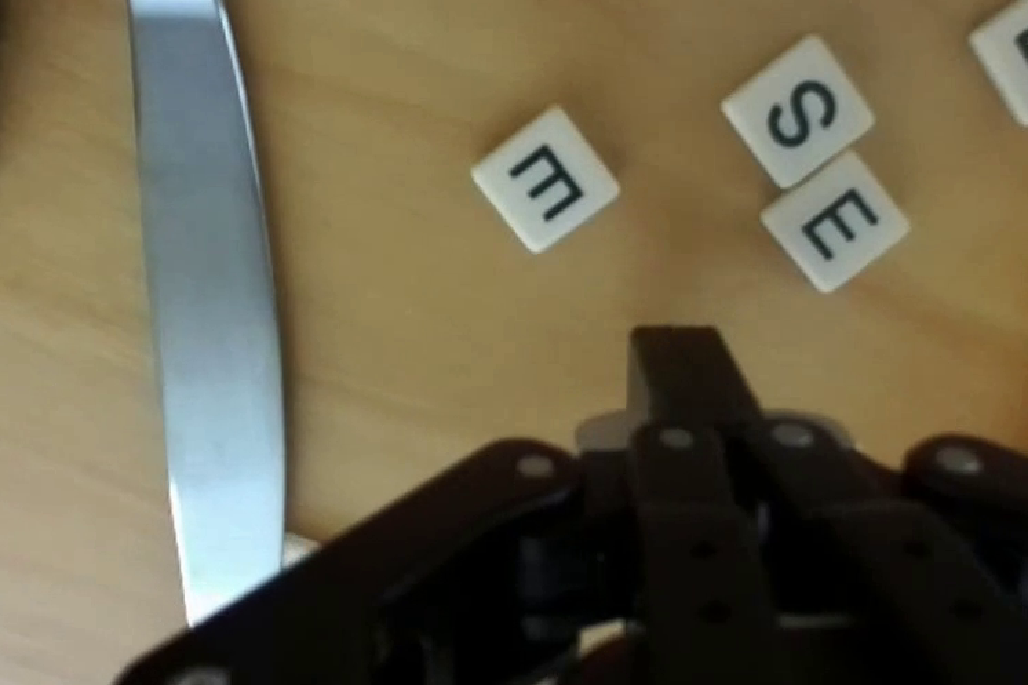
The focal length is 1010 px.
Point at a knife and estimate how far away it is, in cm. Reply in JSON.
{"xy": [207, 280], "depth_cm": 17.2}
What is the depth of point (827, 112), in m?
0.17
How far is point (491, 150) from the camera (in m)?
0.17
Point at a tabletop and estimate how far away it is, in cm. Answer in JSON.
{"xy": [383, 17], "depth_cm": 16.1}
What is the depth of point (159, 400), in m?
0.18
